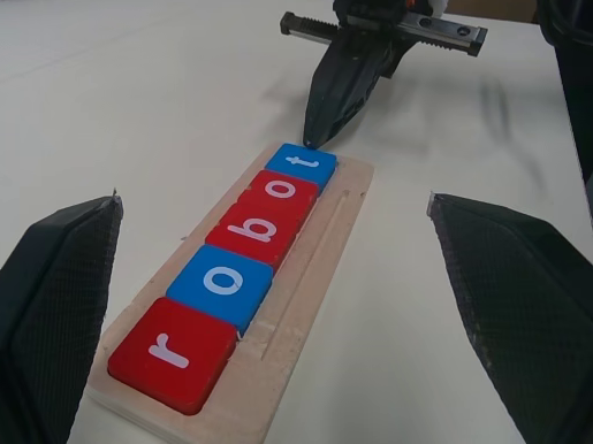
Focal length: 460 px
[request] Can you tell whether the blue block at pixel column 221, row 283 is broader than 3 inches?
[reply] Nope
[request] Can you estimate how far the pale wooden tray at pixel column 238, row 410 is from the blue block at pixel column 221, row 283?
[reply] 1.8 inches
